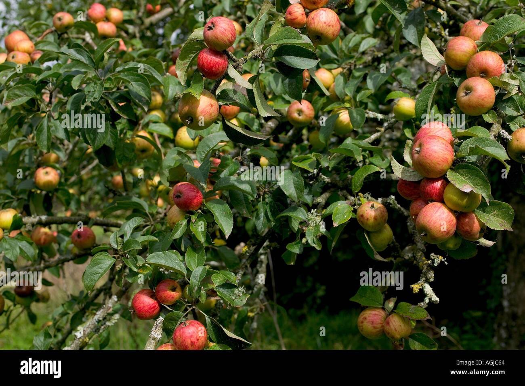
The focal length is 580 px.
Question: will need to grip the ripe red apple seen at (432, 156), how wide is it
Report lengths in mm. Leave out the unit.
Answer: 68

Question: What depth does the camera see the ripe red apple seen at (432, 156) at? Report lengths in mm. Leave out the unit.
Answer: 912

